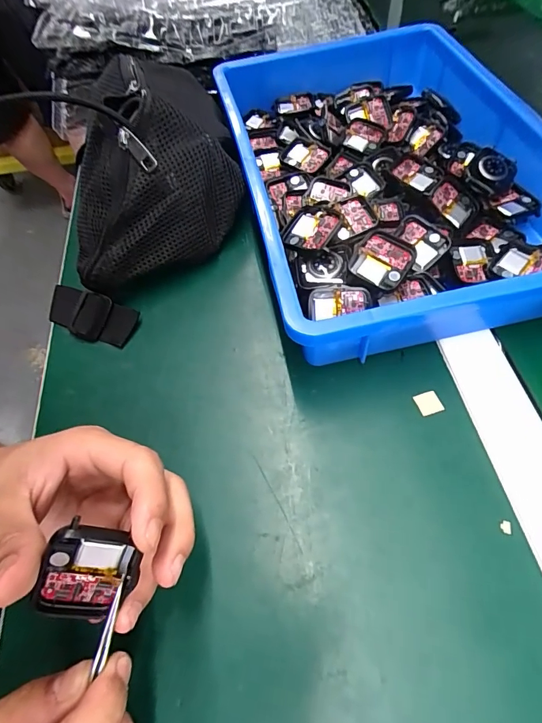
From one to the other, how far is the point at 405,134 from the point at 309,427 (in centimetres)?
31.2

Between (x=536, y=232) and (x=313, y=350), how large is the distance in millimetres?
222

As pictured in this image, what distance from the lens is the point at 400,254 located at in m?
0.280

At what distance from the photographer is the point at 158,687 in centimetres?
21.0

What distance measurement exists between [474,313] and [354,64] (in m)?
0.346

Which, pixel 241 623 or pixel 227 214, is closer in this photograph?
pixel 241 623

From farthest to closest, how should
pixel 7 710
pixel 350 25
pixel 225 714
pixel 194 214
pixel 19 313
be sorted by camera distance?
pixel 19 313, pixel 350 25, pixel 194 214, pixel 225 714, pixel 7 710

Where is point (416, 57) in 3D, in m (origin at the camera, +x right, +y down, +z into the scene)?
(0.158, -0.329, 0.442)

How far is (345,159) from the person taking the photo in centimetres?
36.4

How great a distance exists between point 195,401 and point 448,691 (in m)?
0.214

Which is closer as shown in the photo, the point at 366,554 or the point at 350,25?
the point at 366,554

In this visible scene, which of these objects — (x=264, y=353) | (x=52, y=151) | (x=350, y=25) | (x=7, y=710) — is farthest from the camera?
(x=52, y=151)

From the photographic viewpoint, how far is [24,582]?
0.149 m

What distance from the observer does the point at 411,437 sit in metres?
0.270

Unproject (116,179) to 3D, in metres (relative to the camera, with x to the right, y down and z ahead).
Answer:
(-0.118, -0.140, 0.312)

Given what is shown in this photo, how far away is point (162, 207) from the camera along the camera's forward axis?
1.065 feet

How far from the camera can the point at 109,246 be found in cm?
31.9

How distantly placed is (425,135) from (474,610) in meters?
0.389

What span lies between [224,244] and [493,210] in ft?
0.763

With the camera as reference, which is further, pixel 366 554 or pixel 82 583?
pixel 366 554

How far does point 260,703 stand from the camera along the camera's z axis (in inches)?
7.94

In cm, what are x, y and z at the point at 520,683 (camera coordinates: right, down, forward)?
(12.1, 15.6, 19.8)

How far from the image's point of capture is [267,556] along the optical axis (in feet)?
0.779
